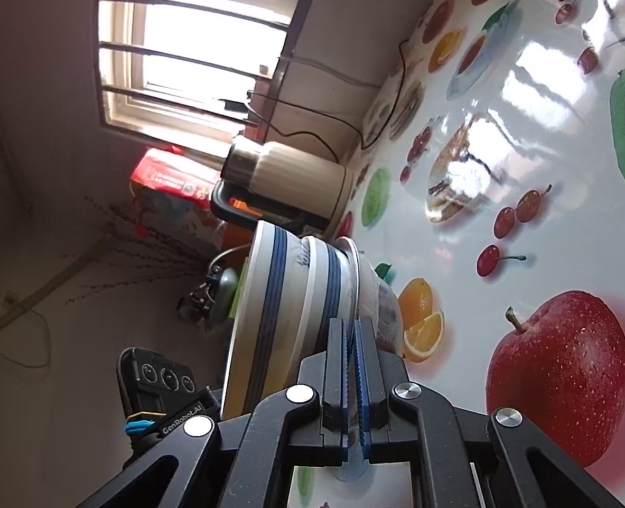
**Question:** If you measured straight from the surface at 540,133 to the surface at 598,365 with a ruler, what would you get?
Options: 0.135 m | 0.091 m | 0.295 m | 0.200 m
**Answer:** 0.135 m

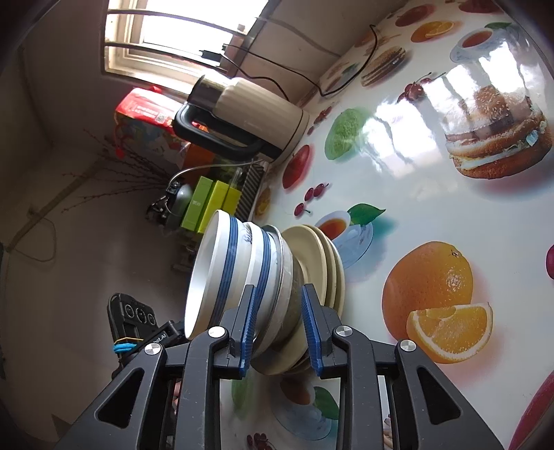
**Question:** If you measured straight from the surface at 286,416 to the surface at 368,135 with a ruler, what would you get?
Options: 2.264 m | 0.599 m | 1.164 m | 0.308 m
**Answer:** 0.308 m

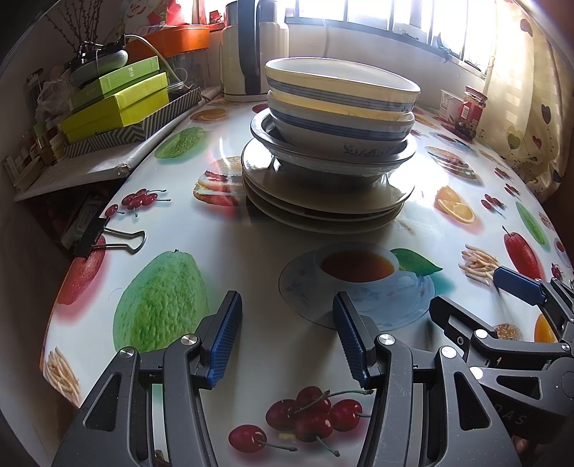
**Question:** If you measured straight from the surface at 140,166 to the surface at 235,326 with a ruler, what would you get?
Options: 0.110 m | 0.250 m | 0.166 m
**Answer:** 0.250 m

